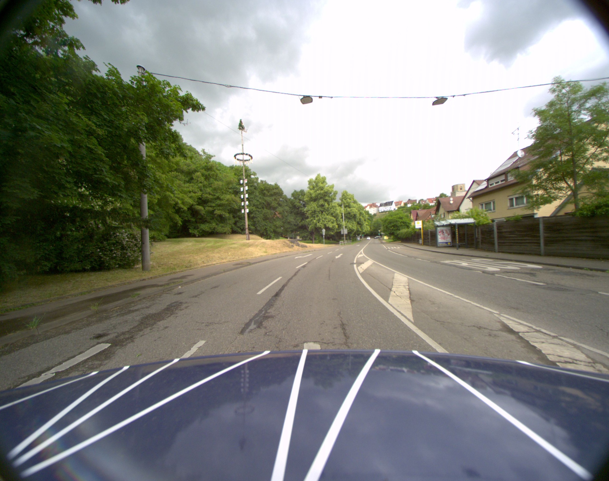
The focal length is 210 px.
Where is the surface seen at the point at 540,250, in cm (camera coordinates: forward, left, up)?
(1148, -1258, -43)

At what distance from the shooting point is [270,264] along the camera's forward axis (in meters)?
14.9

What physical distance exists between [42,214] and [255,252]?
15.9 m

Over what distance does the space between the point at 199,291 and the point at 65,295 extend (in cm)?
394

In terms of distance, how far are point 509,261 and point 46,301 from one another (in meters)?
18.6

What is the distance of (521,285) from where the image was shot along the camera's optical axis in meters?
7.12

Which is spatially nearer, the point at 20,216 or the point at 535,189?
the point at 20,216

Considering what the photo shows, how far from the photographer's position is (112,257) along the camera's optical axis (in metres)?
10.2

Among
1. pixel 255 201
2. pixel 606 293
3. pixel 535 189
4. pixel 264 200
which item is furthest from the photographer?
pixel 264 200

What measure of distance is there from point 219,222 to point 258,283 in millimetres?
36029

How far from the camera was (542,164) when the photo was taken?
36.5 feet

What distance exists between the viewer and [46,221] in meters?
6.97

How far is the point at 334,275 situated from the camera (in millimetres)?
9953

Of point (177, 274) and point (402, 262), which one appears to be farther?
point (402, 262)

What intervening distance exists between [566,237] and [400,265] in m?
7.44

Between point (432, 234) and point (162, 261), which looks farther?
point (432, 234)

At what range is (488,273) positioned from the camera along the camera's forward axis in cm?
920

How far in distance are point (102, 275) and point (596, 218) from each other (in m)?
21.5

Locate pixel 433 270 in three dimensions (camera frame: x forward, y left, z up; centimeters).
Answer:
(1048, -627, -136)

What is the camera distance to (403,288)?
7.10 meters

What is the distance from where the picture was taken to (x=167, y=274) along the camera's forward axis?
1030cm

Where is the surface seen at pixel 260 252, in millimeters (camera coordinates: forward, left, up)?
(22571, 4744, -973)

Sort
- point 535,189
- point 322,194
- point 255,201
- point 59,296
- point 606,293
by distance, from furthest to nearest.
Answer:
point 255,201 > point 322,194 > point 535,189 > point 59,296 > point 606,293
